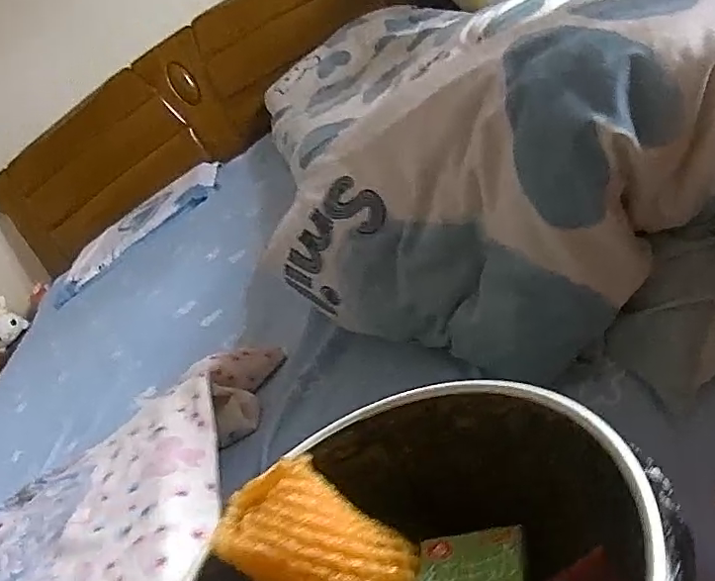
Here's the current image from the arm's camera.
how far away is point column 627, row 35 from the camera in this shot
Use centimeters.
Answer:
31.6 centimeters.
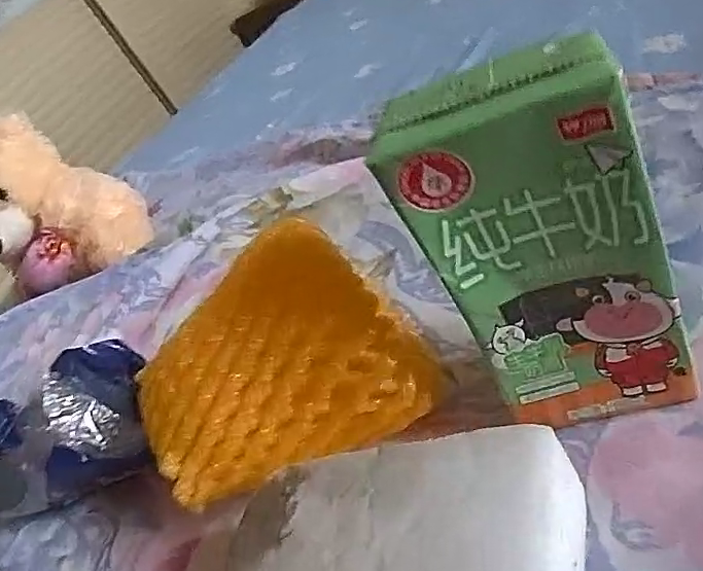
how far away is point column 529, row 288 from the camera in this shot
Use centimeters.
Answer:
12.6 centimeters.
